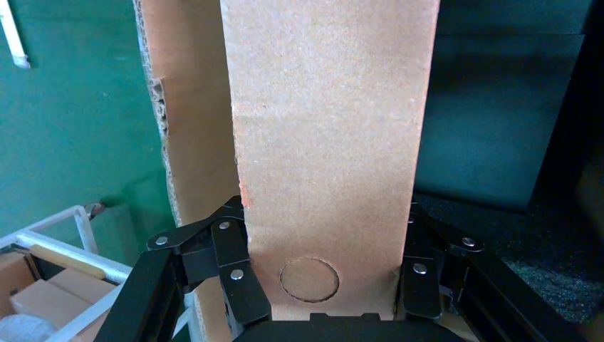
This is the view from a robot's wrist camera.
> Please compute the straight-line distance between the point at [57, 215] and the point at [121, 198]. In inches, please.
7 in.
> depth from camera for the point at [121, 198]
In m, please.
1.05 m.
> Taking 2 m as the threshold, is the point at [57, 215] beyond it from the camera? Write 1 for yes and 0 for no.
0
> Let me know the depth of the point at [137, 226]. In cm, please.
110 cm.
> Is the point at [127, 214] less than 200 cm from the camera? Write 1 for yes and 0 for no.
1
